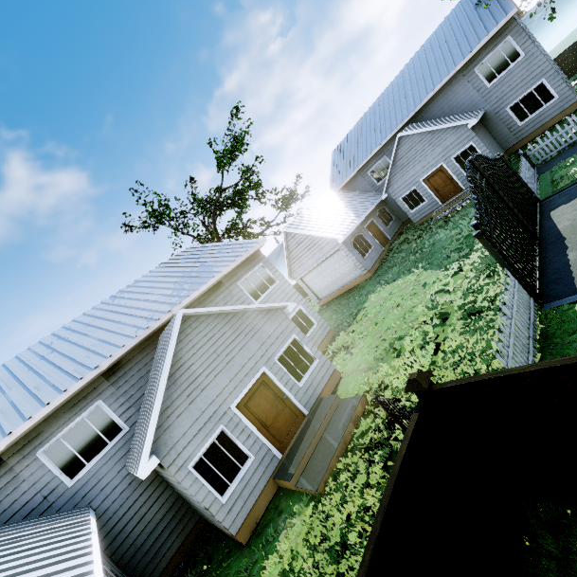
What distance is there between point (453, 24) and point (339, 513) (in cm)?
2762

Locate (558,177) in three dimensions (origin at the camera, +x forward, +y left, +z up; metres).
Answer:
(12.06, -10.73, 4.41)

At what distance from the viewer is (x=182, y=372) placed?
8.80 m

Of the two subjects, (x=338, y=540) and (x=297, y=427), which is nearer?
(x=338, y=540)

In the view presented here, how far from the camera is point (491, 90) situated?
713 inches

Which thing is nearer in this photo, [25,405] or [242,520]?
[242,520]

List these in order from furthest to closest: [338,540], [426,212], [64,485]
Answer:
[426,212] > [64,485] > [338,540]

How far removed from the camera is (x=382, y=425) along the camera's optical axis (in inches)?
311

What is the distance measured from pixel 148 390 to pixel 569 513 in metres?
10.2

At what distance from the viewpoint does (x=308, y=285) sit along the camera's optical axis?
24.6m

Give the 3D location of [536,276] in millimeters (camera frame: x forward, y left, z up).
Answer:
(8194, -6683, 335)

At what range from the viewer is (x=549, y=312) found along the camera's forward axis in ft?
23.3

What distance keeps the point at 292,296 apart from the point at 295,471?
29.1 feet

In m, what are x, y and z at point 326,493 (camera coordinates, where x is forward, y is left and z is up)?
(7.41, -0.92, -4.96)

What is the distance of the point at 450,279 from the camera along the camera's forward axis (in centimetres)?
1157

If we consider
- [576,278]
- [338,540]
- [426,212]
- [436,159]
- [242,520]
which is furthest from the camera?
[426,212]

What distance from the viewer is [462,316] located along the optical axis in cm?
953

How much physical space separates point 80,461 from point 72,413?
1.44 m

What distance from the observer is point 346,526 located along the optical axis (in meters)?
6.10

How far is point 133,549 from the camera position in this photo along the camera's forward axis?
9010mm

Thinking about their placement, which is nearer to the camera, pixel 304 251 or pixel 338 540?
pixel 338 540

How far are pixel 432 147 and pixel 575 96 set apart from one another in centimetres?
726

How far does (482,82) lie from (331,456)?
22194 millimetres
